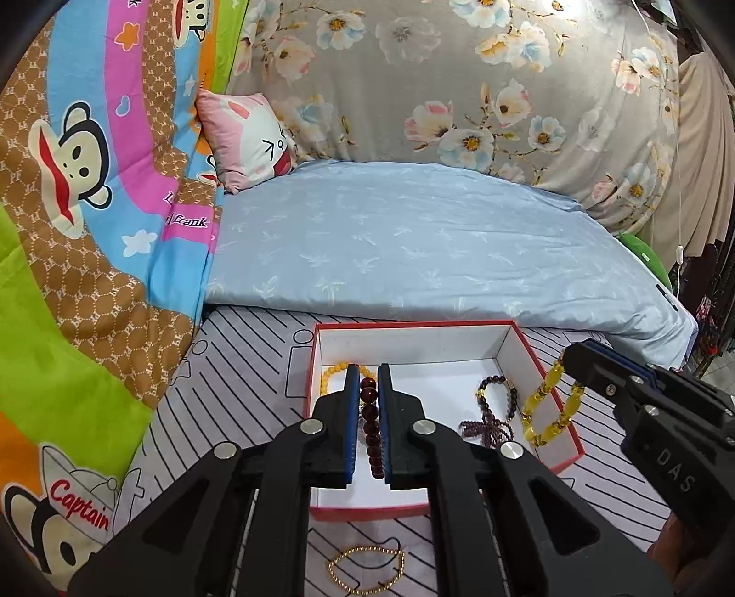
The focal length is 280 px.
| lens-to-spot at (332, 412) distance | 8.8 cm. |
| the spot at (275, 181) distance from lens | 79.8 cm. |
| the spot at (459, 87) depth | 74.4 cm. |
| depth at the spot at (195, 236) | 41.3 cm. |
